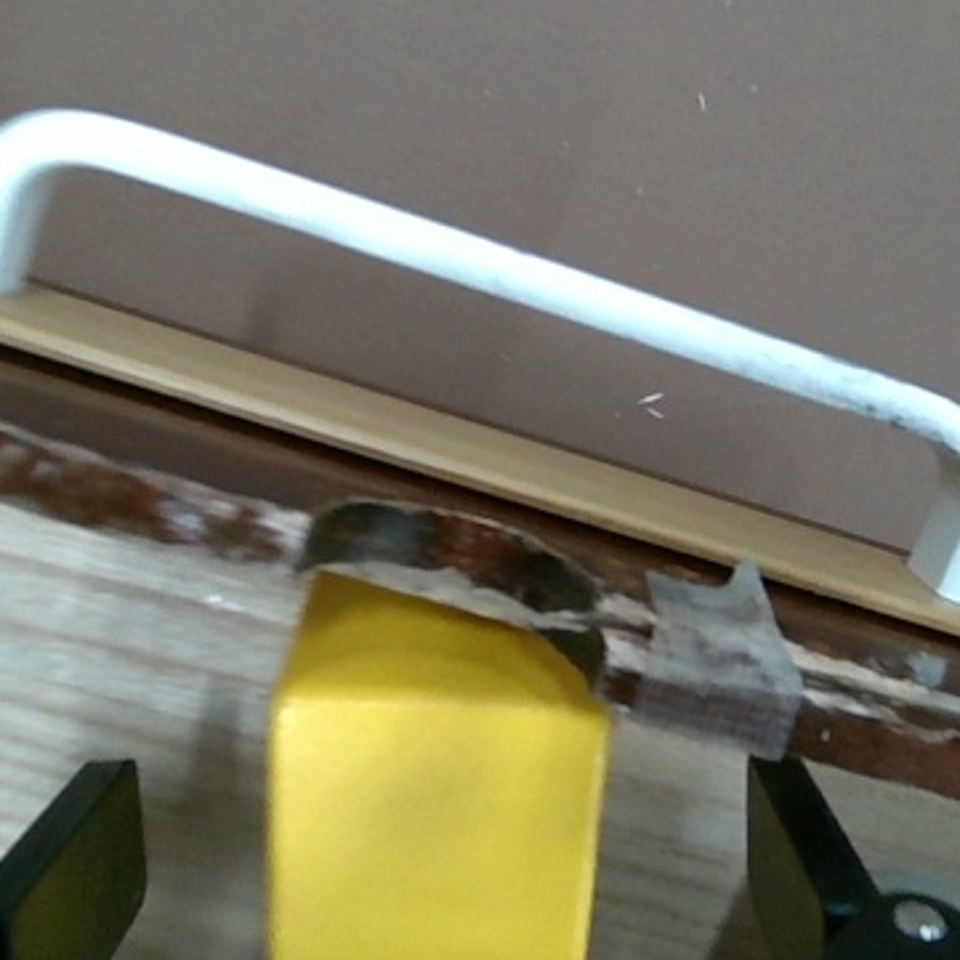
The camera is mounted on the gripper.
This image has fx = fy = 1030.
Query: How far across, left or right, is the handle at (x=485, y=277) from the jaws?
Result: Right: 0.7 centimeters
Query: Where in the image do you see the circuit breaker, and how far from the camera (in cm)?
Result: No circuit breaker in this image
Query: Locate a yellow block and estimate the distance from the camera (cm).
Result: (x=437, y=785), 12.8 centimeters
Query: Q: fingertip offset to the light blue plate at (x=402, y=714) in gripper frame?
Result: No light blue plate in this image
